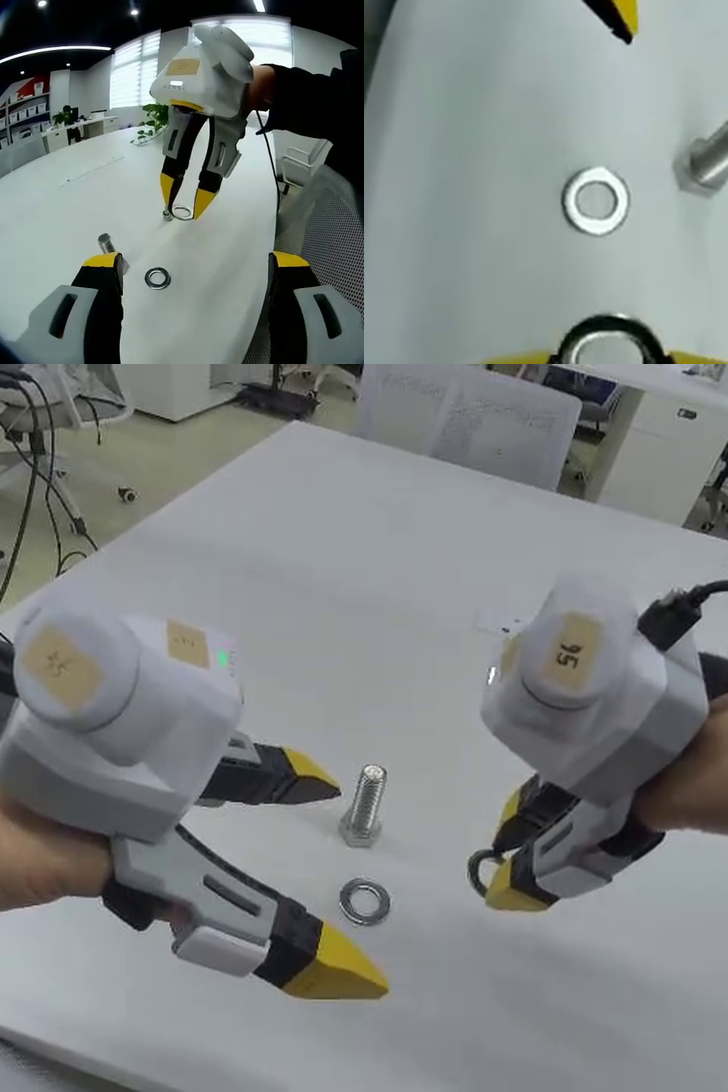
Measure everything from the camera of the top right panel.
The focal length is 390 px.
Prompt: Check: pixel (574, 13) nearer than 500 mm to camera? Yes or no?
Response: yes

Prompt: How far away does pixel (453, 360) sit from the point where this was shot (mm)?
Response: 188 mm

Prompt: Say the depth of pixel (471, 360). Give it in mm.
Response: 188 mm

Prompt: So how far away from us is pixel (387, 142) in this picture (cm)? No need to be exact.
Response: 22 cm

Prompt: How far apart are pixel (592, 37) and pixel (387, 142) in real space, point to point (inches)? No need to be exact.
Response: 6 in

